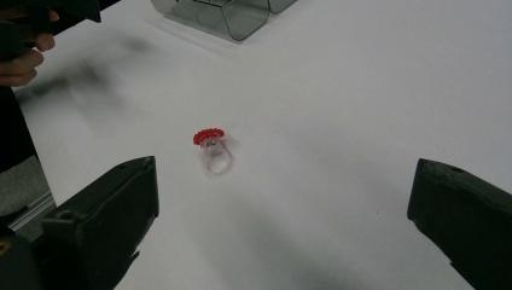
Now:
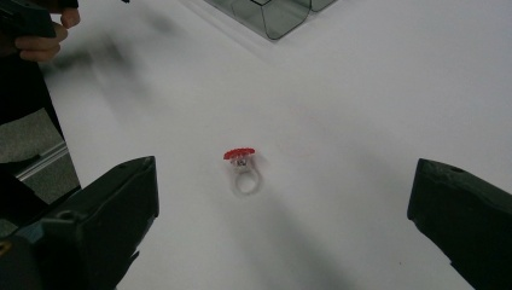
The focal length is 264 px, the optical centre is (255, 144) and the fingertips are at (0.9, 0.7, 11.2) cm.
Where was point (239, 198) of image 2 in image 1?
[212, 179]
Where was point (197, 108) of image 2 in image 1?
[169, 107]
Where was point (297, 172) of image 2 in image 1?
[268, 146]
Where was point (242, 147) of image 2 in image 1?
[210, 128]
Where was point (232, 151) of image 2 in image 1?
[200, 133]
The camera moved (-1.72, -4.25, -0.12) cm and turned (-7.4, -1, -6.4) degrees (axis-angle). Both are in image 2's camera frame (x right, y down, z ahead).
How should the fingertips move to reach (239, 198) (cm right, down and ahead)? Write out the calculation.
Match in image 1: (212, 179)
Lens distortion: small
Without the rotation = (212, 179) rotated by (7.4, 1, 6.4) degrees = (215, 140)
Shift in y = 140 - 198 = -58 px
Pixels from centre = 140 - 144 = -4 px
Depth = (focal length × move down - pixels from centre × move ahead) / shift = (264 × (-4.25) - (-4) × (-0.12)) / (-58) = (-1122 - 0.48) / (-58) = -1122.48 / (-58) = 19.4 cm
Right of the camera = (x - centre x) × depth / focal length = (239 - 255) × 19.4 / 264 = -1.2 cm
Down from the camera = (y - centre y) × depth / focal length = (198 - 144) × 19.4 / 264 = 4.0 cm
Offset = (right, down, depth) - fingertips = (-1.2, 4.0, 19.4) - (0.9, 0.7, 11.2) = (-2.1, 3.3, 8.2) cm
Is that point where the fingertips would close? no
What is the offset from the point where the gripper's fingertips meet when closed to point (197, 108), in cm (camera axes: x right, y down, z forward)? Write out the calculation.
Match in image 1: (169, 107)
Lens distortion: small
Without the rotation = (169, 107) rotated by (7.4, 1, 6.4) degrees = (178, 62)
Shift in y = 62 - 108 = -46 px
Pixels from centre = 62 - 144 = -82 px
Depth = (focal length × move down - pixels from centre × move ahead) / shift = (264 × (-4.25) - (-82) × (-0.12)) / (-46) = (-1122 - 9.84) / (-46) = -1131.84 / (-46) = 24.6 cm
Right of the camera = (x - centre x) × depth / focal length = (197 - 255) × 24.6 / 264 = -5.4 cm
Down from the camera = (y - centre y) × depth / focal length = (108 - 144) × 24.6 / 264 = -3.4 cm
Offset = (right, down, depth) - fingertips = (-5.4, -3.4, 24.6) - (0.9, 0.7, 11.2) = (-6.3, -4.1, 13.4) cm
Is that point where the fingertips would close? no
